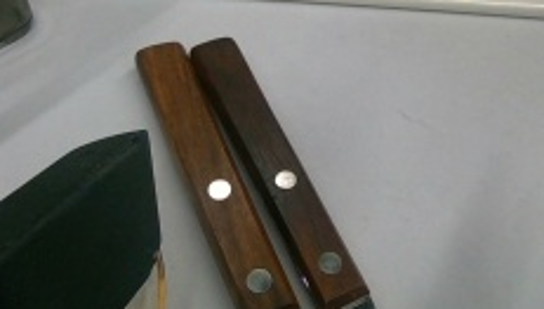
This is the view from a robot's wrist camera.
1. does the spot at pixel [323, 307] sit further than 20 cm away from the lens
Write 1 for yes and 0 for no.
0
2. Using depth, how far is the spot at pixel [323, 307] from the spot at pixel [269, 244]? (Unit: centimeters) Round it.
approximately 2 cm
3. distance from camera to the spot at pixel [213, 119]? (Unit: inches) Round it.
approximately 6 in
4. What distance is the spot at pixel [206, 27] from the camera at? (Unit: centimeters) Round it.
approximately 20 cm
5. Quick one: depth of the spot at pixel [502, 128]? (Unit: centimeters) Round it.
approximately 17 cm
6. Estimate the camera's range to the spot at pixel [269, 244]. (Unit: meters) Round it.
approximately 0.13 m
